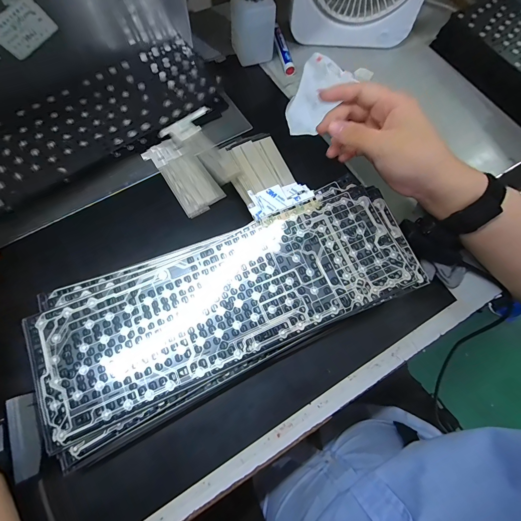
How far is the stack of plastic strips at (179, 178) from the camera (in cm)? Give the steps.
Opposite edges: (158, 144), (209, 209)
Real size ≈ 10.5 cm
Apparent size = √((209 − 158)² + (209 − 144)²) = 83 px
Focal length ≈ 290 px
Depth = focal length × real size ÷ apparent size = 290 × 10.5 ÷ 83 = 36.7 cm
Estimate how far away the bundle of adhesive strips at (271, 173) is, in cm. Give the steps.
Opposite edges: (245, 141), (287, 210)
Real size ≈ 9.5 cm
Apparent size = √((287 − 245)² + (210 − 141)²) = 81 px
Depth = focal length × real size ÷ apparent size = 290 × 9.5 ÷ 81 = 34.0 cm
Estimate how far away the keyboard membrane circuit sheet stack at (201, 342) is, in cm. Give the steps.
Opposite edges: (34, 411), (395, 217)
Real size ≈ 43.3 cm
Apparent size = √((395 − 34)² + (411 − 217)²) = 410 px
Depth = focal length × real size ÷ apparent size = 290 × 43.3 ÷ 410 = 30.6 cm
